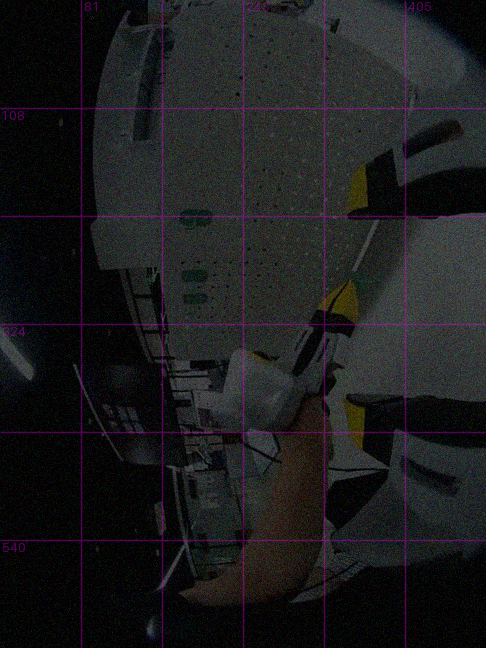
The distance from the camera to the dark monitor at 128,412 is 628 mm.
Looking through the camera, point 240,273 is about 361 mm away.
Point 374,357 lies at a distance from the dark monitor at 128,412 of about 785 mm.
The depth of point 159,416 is 661 mm.
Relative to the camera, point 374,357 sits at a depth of 348 mm.
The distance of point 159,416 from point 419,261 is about 851 mm.
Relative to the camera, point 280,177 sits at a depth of 250 mm.
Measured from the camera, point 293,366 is 234 mm away.
